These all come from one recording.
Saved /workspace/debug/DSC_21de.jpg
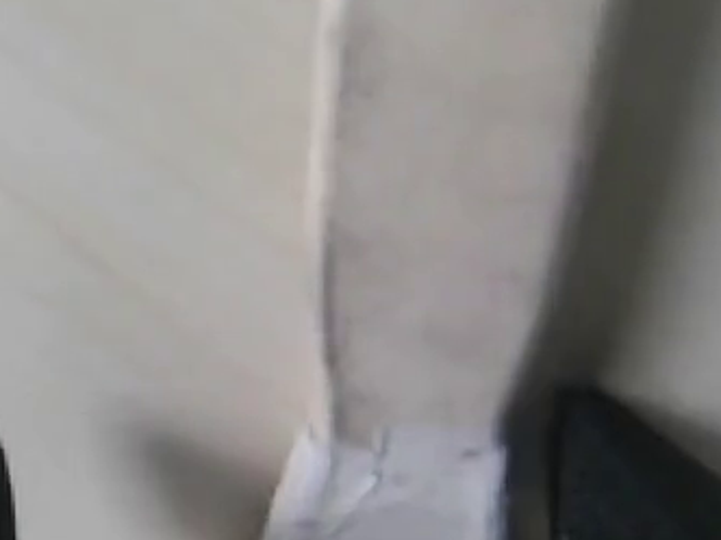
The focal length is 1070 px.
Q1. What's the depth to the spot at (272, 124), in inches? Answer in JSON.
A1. {"estimate_in": 4.4}

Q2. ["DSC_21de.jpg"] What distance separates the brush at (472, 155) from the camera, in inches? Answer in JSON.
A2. {"estimate_in": 4.0}

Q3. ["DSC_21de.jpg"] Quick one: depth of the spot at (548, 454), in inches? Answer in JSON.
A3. {"estimate_in": 4.9}

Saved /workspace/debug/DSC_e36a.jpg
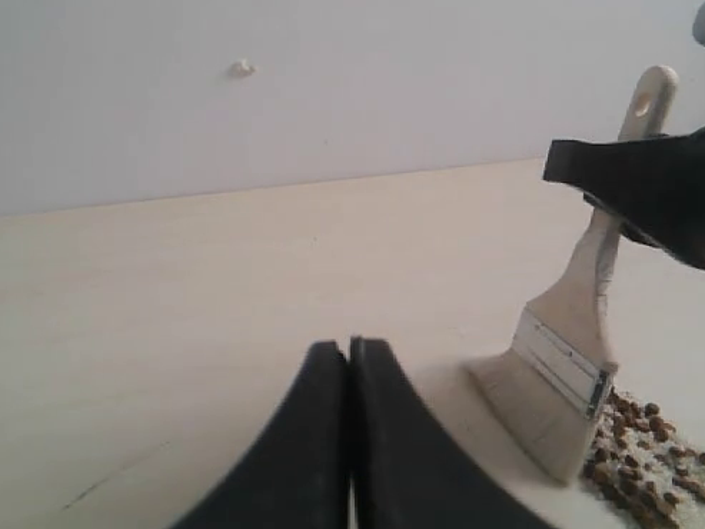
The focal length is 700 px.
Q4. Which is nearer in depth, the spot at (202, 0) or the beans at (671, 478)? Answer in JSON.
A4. {"estimate": "beans at (671, 478)"}

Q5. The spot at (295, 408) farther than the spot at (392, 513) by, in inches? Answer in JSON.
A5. {"estimate_in": 0.9}

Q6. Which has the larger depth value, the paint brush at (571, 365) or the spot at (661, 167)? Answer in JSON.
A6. {"estimate": "paint brush at (571, 365)"}

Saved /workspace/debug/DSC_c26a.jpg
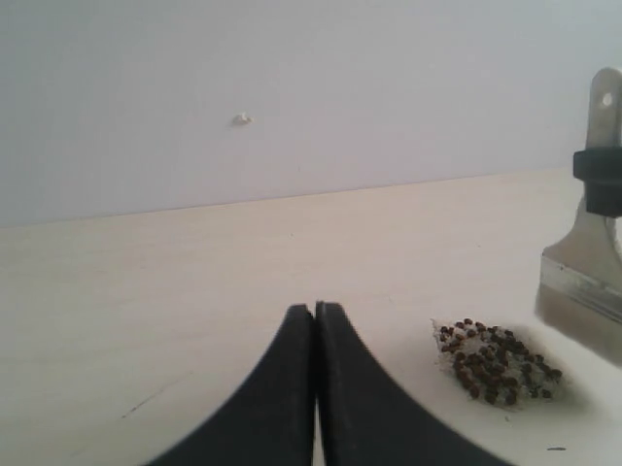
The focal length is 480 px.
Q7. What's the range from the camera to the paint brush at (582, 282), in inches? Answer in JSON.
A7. {"estimate_in": 12.8}

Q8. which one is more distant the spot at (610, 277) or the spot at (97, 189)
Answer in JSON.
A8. {"estimate": "spot at (97, 189)"}

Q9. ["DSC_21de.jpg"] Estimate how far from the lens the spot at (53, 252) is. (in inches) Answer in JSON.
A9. {"estimate_in": 4.8}

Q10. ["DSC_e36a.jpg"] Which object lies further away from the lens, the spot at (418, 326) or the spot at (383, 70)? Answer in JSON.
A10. {"estimate": "spot at (383, 70)"}

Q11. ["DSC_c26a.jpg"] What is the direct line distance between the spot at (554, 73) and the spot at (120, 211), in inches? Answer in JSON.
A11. {"estimate_in": 27.5}

